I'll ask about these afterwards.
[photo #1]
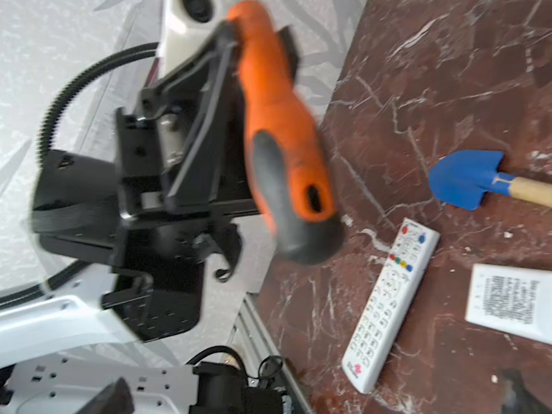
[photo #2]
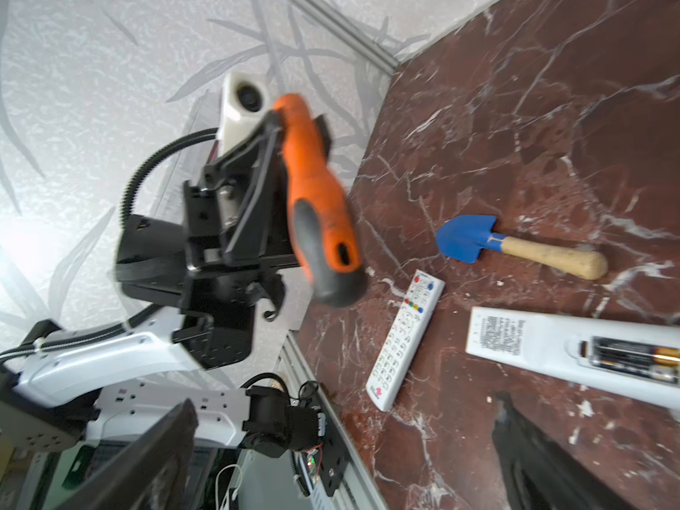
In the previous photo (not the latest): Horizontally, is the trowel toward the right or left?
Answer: right
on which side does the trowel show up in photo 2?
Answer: right
